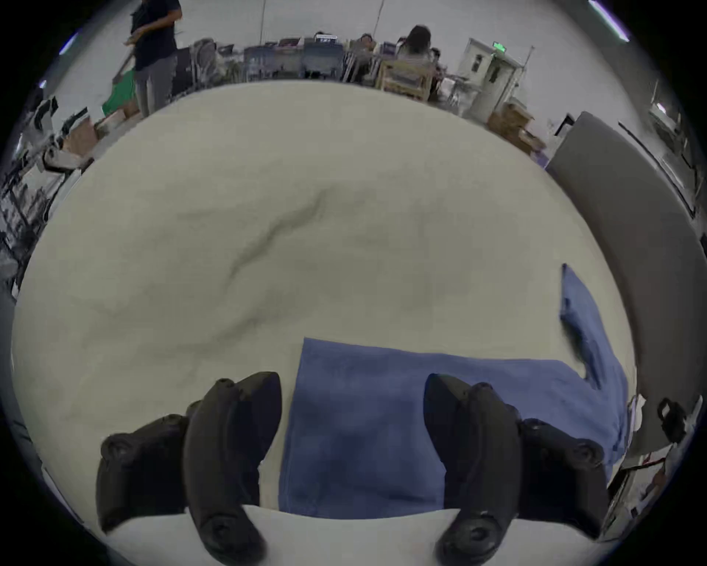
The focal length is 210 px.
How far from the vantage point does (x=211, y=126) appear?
34.0 cm

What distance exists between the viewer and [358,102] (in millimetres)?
471
